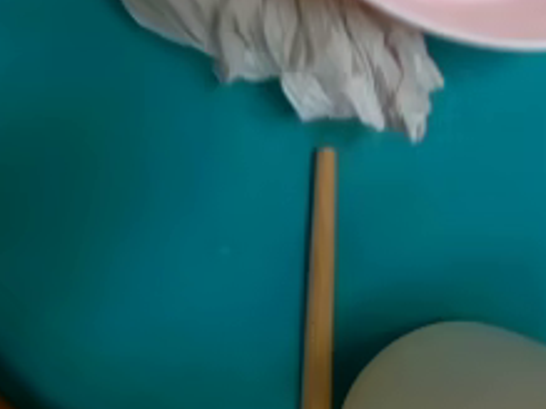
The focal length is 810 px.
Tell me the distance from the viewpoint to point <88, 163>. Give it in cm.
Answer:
about 18.2 cm
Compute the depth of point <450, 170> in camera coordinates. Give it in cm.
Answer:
about 18.9 cm
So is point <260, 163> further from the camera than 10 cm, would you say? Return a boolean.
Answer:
true
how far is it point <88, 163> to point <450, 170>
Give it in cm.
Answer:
about 8.2 cm
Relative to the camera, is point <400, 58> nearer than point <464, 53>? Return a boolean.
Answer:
true
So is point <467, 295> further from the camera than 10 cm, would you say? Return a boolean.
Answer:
true
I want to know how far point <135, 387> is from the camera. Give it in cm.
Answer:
about 19.0 cm
